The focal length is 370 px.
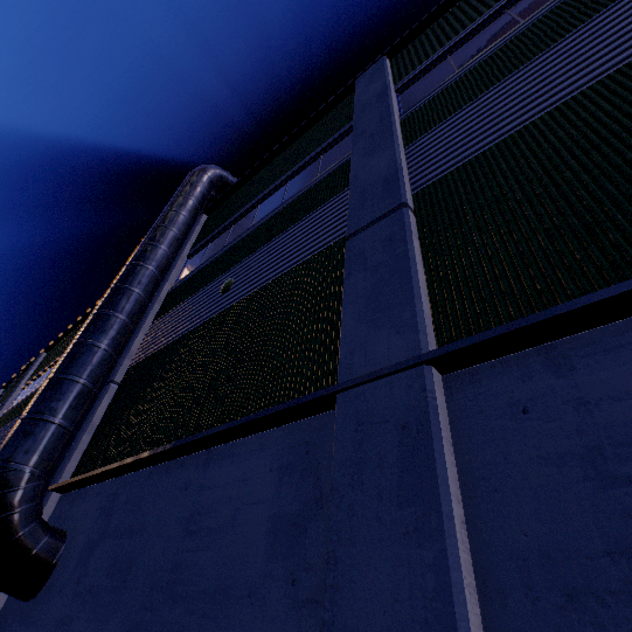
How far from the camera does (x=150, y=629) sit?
3.76m

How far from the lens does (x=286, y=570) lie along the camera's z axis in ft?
10.3

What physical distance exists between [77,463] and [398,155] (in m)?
8.66

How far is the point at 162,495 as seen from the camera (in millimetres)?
4977

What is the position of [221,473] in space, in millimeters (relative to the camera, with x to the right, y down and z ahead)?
(-1124, 1849, 4434)

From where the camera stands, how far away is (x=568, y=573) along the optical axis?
2044 millimetres

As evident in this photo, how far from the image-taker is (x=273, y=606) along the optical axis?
3.02 m

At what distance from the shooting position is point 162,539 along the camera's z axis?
14.6 feet

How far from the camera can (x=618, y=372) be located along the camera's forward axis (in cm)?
241

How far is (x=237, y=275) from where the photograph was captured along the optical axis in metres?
8.03

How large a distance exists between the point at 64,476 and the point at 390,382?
301 inches

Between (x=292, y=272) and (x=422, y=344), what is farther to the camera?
(x=292, y=272)

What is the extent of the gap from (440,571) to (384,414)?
44.4 inches

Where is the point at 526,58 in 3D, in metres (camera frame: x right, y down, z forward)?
(2.99, -3.68, 5.32)

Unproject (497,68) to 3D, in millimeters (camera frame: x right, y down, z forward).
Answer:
(2780, -3829, 5734)

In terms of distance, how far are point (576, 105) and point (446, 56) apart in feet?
15.6

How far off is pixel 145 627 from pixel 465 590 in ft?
11.3

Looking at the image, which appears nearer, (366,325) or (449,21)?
(366,325)

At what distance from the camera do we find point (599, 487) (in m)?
2.16

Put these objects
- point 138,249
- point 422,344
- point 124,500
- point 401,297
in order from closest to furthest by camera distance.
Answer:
point 422,344 → point 401,297 → point 124,500 → point 138,249

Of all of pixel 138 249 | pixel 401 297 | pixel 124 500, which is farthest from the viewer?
pixel 138 249

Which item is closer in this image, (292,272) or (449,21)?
(292,272)

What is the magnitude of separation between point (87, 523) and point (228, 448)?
3328 millimetres
